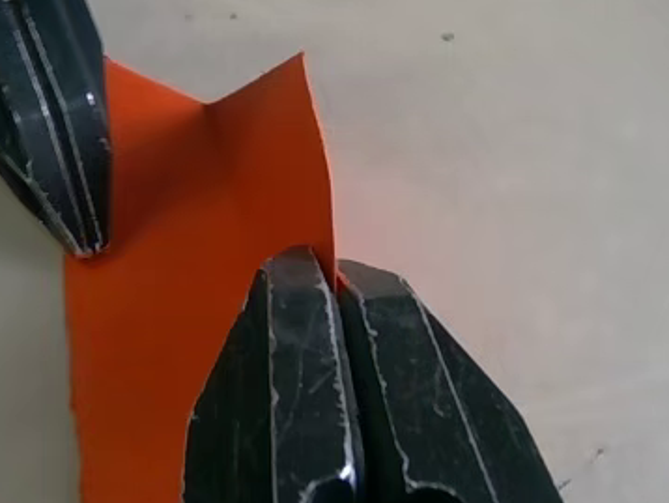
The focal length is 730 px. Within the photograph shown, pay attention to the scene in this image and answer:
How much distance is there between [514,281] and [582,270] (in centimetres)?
1.7

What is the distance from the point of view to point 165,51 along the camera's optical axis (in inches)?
7.59

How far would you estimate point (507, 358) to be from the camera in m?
0.15

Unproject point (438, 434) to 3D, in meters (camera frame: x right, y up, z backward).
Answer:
(0.009, -0.016, -0.066)

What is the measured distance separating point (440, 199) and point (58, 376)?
9.4 cm

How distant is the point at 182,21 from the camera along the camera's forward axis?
20.4cm

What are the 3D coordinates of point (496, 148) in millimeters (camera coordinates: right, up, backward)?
(42, 27, -193)

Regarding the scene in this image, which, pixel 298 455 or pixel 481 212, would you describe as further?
pixel 481 212

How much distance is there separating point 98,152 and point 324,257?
5.8 cm

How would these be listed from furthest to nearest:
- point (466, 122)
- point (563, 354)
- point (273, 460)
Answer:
1. point (466, 122)
2. point (563, 354)
3. point (273, 460)

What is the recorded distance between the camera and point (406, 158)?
0.605 feet

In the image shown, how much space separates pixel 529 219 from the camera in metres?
0.18

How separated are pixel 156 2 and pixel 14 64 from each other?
0.283 ft

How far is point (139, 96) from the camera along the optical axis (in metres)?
0.17

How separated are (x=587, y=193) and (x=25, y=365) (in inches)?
5.34

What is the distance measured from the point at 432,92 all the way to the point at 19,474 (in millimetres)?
142

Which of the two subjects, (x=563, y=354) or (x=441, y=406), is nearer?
(x=441, y=406)

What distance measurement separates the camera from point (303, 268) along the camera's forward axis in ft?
0.29

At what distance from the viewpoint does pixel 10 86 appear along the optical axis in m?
0.13

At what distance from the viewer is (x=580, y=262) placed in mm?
170

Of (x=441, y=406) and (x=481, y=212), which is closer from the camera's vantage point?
(x=441, y=406)

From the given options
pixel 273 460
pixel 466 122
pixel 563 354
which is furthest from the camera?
pixel 466 122

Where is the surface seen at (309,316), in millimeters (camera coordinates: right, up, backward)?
(-3, -7, -76)
